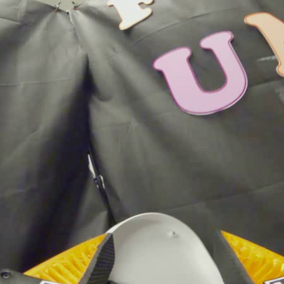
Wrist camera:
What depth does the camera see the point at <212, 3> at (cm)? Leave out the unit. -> 62
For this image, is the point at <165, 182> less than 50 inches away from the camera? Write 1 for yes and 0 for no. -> 1
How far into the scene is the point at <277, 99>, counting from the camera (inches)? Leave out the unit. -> 22
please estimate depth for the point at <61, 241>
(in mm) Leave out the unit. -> 543
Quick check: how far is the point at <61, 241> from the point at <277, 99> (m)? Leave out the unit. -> 0.86
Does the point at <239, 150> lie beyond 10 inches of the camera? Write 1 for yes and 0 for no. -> 1
